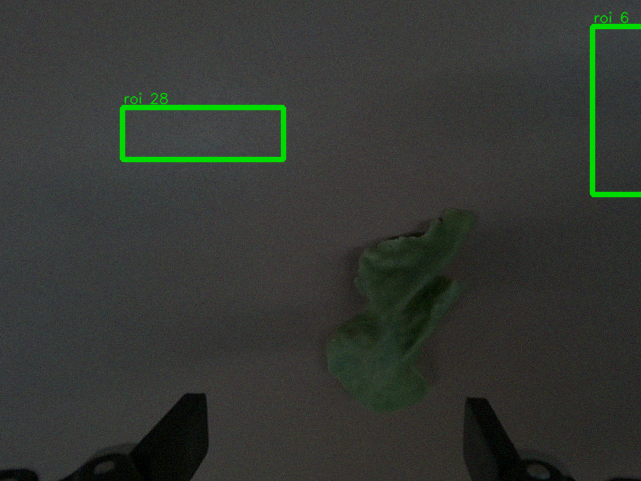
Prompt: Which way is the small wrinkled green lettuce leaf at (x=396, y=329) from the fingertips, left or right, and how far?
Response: 28 millimetres to the right

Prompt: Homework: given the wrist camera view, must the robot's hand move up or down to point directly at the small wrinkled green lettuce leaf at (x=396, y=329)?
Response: up

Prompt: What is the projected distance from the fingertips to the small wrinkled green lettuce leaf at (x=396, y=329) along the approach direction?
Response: approximately 76 millimetres

